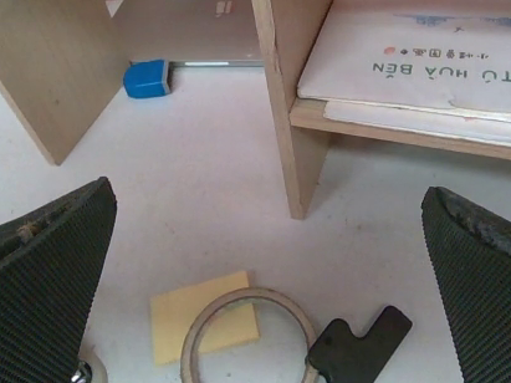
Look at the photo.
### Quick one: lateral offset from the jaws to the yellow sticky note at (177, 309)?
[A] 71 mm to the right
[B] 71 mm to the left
B

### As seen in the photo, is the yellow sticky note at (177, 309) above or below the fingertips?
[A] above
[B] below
B

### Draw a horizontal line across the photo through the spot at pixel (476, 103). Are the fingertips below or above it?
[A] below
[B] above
A

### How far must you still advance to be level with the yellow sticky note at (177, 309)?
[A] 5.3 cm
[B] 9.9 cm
A

